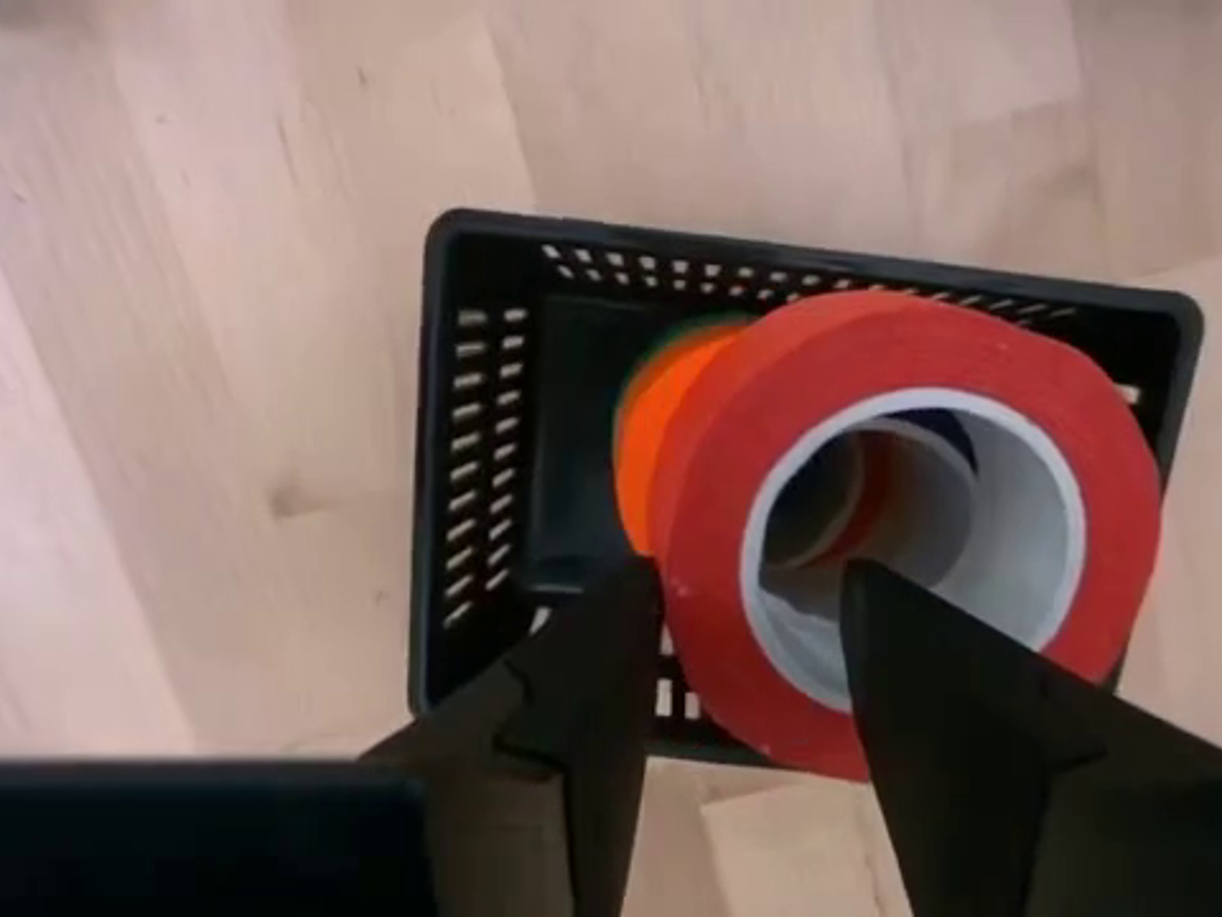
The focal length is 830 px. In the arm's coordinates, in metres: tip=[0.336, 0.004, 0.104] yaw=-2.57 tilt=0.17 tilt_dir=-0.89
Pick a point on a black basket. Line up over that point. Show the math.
Black basket: at (518, 345)
Spot straight below the gripper: (762, 598)
Gap right in the image ≈ -0.052 m
Gap up in the image ≈ 0.028 m
Image right, in the arm's axes = (cos(yaw), sin(yaw)) = (cos(-2.57), sin(-2.57)) = (-0.841, -0.541)
Image up, in the arm's axes = (-sin(yaw), cos(yaw)) = (0.541, -0.841)
Move = gap right × image right + gap up × image up = -0.052 × (-0.841, -0.541) + 0.028 × (0.541, -0.841) = (0.059, 0.005) m
Target = tip + move = (0.336, 0.004) + (0.059, 0.005) = (0.395, 0.009) m
Distance to move = √(0.059² + 0.005²) = 0.059 m
Lined up already (within 0.02 m)? 0.059 ≥ 0.02, so no
